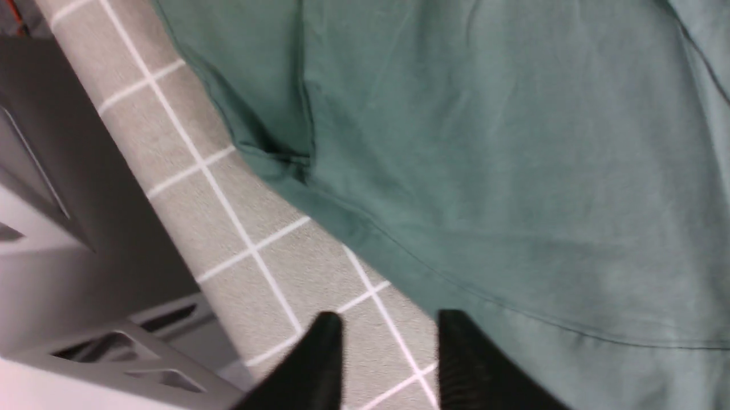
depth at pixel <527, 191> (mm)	262
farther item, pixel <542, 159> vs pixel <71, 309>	pixel <71, 309>
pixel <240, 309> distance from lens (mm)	254
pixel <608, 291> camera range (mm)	266
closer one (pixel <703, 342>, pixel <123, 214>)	pixel <703, 342>
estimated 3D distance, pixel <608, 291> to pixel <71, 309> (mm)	365
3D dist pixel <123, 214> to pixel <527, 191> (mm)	380
